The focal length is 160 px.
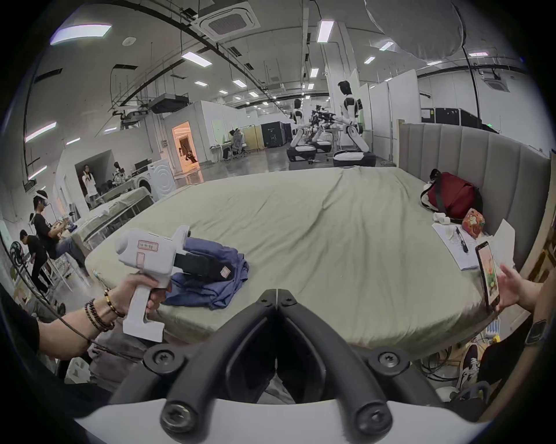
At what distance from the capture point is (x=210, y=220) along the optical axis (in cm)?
63.8

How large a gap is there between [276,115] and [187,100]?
14.264 ft

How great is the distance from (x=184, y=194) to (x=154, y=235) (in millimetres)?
1061

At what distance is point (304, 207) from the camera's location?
0.611 metres

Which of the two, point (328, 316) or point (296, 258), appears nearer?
point (328, 316)

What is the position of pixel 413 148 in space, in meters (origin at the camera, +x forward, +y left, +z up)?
(0.731, -0.851, 0.468)

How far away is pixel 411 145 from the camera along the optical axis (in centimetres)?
75.1

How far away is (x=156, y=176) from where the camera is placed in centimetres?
229.4

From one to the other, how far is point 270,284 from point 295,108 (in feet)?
13.439

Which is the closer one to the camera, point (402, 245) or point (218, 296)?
point (218, 296)

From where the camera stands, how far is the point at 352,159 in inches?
87.79

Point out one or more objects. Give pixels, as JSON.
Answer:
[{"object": "padded headboard", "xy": [480, 156]}]

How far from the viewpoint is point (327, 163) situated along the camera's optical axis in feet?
10.796

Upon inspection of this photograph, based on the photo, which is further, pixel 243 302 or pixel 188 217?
pixel 188 217

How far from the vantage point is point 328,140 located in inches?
183.32

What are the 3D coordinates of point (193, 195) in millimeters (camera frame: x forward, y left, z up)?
(1034, 584, 185)

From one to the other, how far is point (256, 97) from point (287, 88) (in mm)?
1636

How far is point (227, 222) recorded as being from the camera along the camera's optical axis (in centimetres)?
60.4
